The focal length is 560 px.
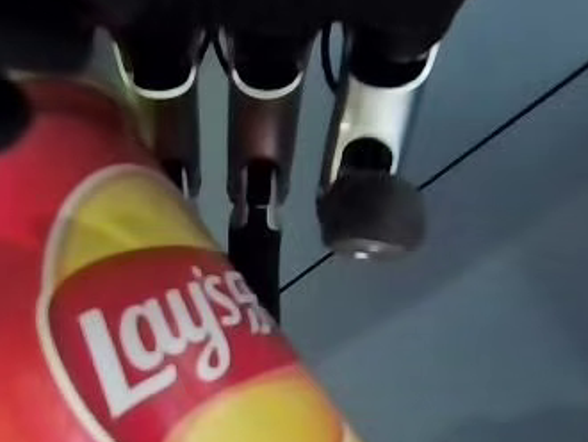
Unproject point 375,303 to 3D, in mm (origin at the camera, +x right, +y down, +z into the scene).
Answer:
(36, 38, 258)

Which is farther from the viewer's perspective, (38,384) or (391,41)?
(391,41)

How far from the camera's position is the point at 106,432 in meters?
0.064

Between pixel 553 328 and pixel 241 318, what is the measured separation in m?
0.190

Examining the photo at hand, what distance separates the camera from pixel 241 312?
83 mm

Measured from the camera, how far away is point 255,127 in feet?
0.392

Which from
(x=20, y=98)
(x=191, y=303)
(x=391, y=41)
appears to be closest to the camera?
(x=20, y=98)

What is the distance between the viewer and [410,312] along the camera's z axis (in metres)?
0.253

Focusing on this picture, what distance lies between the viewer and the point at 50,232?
0.073m

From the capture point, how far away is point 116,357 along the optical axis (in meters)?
0.068

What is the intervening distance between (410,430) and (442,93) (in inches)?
5.74

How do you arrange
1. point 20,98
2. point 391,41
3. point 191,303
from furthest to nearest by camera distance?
1. point 391,41
2. point 191,303
3. point 20,98

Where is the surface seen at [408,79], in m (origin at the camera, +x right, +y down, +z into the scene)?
(0.020, -0.024, 0.109)

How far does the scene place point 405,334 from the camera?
255 mm

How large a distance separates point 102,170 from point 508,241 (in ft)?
0.627

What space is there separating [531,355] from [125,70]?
0.202 meters

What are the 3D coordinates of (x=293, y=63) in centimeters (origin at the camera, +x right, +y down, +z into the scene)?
(-0.1, -2.8, 10.8)

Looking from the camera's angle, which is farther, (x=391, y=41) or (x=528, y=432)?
(x=528, y=432)

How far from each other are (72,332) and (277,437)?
3.0 centimetres

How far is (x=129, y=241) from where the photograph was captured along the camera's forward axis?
0.078m

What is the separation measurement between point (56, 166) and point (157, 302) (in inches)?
0.97

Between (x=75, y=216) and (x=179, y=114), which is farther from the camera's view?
(x=179, y=114)

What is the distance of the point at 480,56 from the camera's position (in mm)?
232
